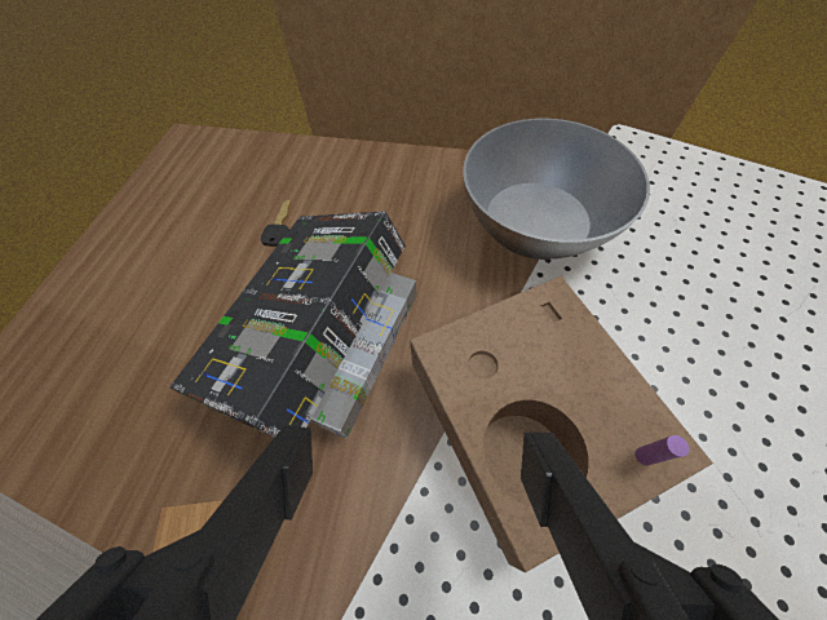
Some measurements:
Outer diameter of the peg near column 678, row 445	8 mm
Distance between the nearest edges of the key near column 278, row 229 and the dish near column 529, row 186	136 mm
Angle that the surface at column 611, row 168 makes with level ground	68 deg
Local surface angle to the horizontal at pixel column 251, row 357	23 deg
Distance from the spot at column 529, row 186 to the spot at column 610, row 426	196 mm
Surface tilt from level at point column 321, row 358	67 deg
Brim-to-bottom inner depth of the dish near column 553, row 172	41 mm
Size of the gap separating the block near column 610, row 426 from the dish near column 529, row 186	18 mm
